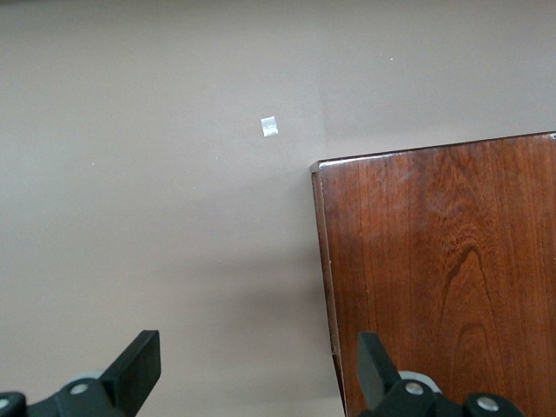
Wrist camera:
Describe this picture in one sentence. A glossy reddish-brown wooden panel or box sits at the right against a plain grey-beige surface with a small pale square on it, and two black gripper fingers reach in from the bottom.
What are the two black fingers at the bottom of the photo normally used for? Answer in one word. Gripping
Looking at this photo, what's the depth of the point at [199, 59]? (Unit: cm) 55.7 cm.
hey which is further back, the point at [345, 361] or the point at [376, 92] The point at [376, 92].
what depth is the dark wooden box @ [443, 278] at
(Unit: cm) 37.2 cm.
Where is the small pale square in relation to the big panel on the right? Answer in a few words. Above and to its left
